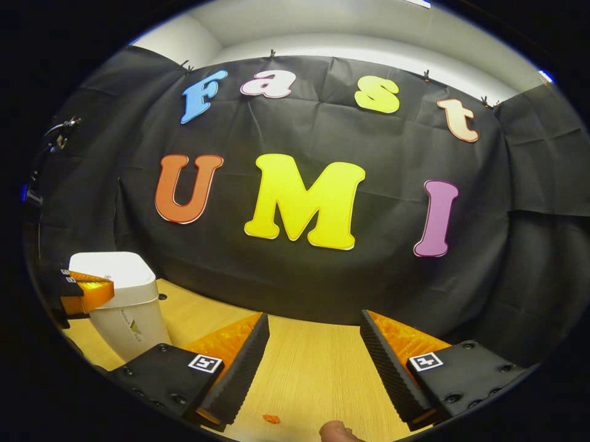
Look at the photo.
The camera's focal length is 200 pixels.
Q1. From the camera, how far is the surface at (190, 339)? Reply in plain English.
A1. It's 41.3 cm away.

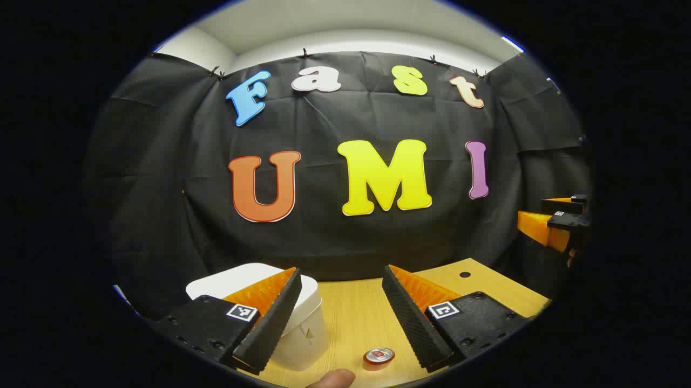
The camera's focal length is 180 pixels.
Q2. From the camera, how far is the surface at (407, 216)? Reply in plain English.
A2. It's 58.4 cm away.

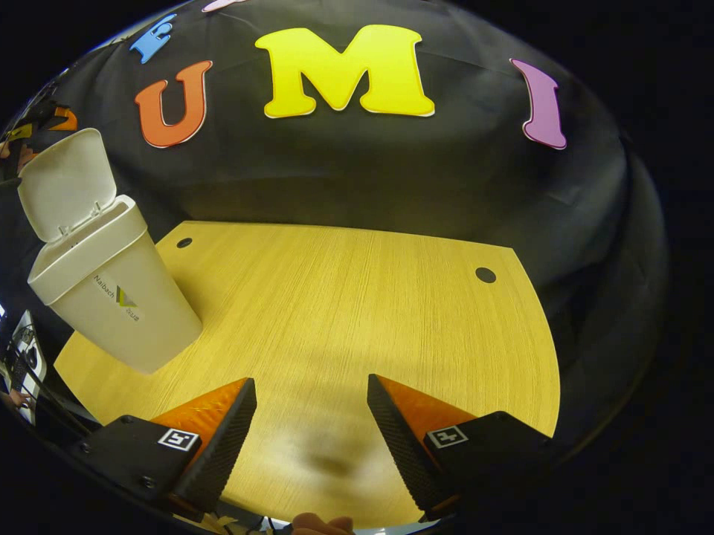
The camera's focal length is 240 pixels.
Q3. From the camera, how far is the bench near (356, 296)? Reply in plain English.
A3. It's 45.1 cm away.

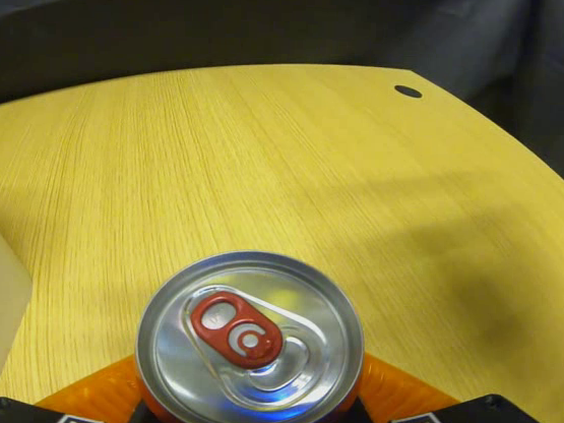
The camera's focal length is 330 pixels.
Q4. From the camera, how far is the pop can near (248, 345)? Reply in plain English.
A4. It's 9.0 cm away.

